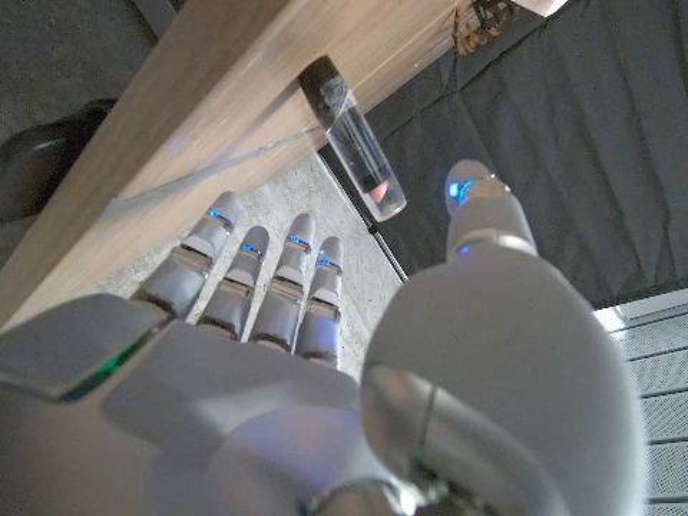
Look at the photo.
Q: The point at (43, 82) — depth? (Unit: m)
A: About 0.344 m
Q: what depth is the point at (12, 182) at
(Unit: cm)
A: About 13.1 cm
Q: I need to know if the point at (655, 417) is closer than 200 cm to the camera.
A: Yes
